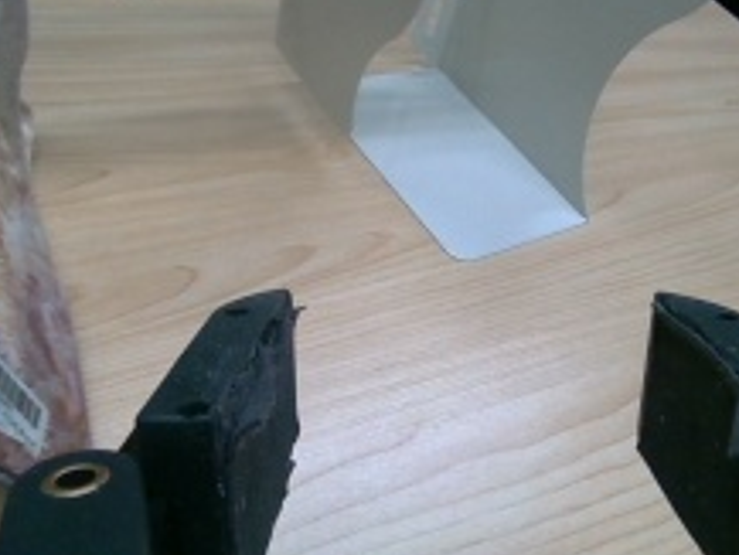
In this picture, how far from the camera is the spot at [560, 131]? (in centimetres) 36.5 cm
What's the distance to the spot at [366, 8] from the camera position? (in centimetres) 29.7 cm
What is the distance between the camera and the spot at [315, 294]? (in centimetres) 29.4 cm
